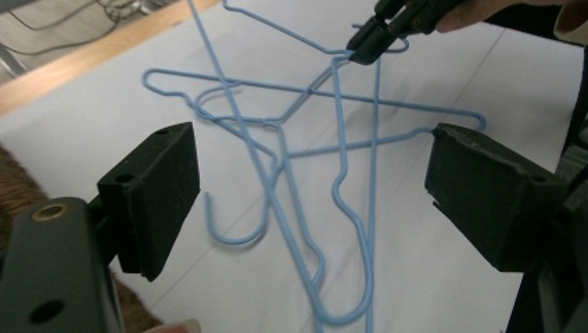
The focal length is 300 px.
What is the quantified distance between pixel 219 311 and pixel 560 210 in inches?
8.01

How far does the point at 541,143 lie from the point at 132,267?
14.48 inches

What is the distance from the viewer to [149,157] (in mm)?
79

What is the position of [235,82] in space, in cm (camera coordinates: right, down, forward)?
(-7.1, -10.1, 36.1)

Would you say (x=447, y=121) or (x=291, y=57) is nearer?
(x=447, y=121)

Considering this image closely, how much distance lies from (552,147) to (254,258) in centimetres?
30.7

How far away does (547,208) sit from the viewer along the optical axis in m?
0.068

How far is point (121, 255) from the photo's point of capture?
75 millimetres

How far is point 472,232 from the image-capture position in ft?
0.273

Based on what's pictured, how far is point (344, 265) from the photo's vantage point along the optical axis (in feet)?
0.753

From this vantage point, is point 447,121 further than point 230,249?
Yes

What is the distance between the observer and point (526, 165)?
0.071 meters

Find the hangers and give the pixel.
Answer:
(276, 139)

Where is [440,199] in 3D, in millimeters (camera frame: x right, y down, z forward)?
(47, 10, 96)

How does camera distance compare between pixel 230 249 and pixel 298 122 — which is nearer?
pixel 230 249

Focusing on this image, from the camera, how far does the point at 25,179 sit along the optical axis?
0.251 meters

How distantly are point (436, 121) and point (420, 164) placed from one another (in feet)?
0.212

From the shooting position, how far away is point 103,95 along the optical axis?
1.153ft
